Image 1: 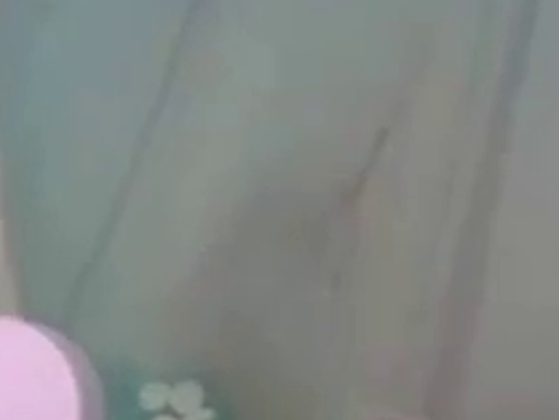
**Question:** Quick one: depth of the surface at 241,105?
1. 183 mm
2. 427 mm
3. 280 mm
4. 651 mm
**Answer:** 1. 183 mm

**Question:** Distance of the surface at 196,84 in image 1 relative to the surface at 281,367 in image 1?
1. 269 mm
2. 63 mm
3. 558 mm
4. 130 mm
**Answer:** 2. 63 mm

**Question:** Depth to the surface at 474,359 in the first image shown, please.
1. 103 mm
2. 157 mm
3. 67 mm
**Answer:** 2. 157 mm

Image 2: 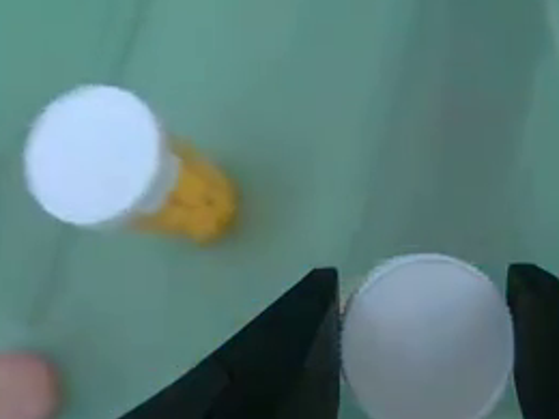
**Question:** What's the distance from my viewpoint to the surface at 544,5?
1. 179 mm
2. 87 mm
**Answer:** 1. 179 mm

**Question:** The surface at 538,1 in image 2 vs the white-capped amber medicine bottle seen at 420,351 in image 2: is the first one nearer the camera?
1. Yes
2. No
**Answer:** 2. No

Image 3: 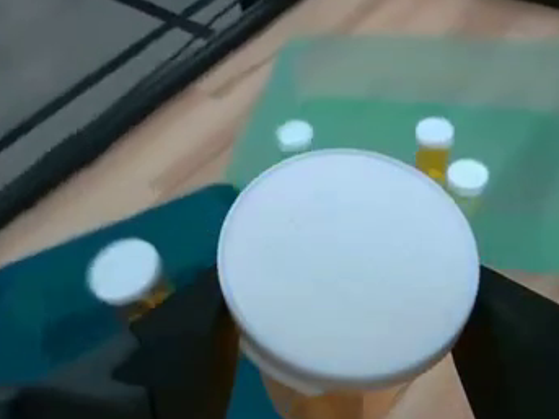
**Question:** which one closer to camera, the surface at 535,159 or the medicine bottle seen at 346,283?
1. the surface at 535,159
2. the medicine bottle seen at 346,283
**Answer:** 2. the medicine bottle seen at 346,283

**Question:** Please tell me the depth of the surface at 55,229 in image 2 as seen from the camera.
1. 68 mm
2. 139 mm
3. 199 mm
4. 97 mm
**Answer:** 3. 199 mm

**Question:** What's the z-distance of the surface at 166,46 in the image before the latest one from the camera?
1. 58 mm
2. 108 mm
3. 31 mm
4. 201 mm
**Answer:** 4. 201 mm

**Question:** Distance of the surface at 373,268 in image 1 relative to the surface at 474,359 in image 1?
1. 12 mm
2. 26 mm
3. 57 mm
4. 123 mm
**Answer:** 2. 26 mm

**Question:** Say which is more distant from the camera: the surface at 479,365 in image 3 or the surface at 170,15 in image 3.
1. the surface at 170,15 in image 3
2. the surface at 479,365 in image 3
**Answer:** 1. the surface at 170,15 in image 3

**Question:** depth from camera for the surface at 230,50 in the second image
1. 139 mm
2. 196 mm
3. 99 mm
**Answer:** 2. 196 mm

